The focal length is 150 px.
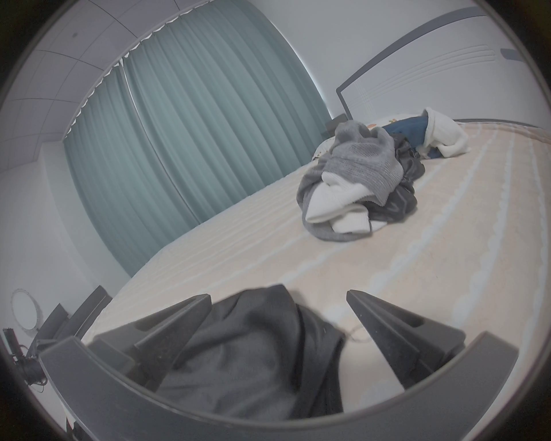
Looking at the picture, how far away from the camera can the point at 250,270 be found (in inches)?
9.58

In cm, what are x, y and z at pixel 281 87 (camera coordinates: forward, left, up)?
(112.9, -6.4, 127.5)

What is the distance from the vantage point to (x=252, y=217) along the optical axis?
525 mm

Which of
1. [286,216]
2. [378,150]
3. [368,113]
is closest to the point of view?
[378,150]

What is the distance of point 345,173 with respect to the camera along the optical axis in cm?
16.9

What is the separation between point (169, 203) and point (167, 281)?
4.297 feet

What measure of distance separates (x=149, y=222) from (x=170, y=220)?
31.6 cm

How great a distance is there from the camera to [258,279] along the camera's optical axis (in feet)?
0.700

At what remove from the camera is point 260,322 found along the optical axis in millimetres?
107

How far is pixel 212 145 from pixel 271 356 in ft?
4.977

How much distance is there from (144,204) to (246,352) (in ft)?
6.345

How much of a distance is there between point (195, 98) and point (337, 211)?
1.660m

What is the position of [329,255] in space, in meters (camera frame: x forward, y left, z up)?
(0.185, -0.071, -0.046)

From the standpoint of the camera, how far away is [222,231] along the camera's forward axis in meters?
0.568

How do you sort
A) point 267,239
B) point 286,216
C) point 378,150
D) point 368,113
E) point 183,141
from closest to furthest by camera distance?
point 378,150, point 267,239, point 286,216, point 368,113, point 183,141

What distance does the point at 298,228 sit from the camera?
0.288 meters

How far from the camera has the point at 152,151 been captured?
116.7 centimetres

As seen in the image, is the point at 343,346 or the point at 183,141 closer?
the point at 343,346

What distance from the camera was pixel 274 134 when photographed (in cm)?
126.9

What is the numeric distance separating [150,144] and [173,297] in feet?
5.412

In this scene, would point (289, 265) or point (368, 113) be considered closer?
point (289, 265)

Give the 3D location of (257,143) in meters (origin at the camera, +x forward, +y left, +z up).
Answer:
(1.278, 0.163, 0.708)
